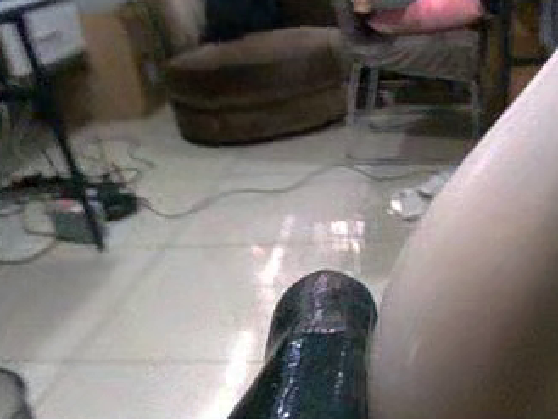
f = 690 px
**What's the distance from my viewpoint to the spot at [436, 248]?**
6.1 centimetres.

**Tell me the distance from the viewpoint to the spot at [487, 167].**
6.0 centimetres.

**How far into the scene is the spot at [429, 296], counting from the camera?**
6.0 centimetres.

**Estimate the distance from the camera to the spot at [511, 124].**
6.1 centimetres.

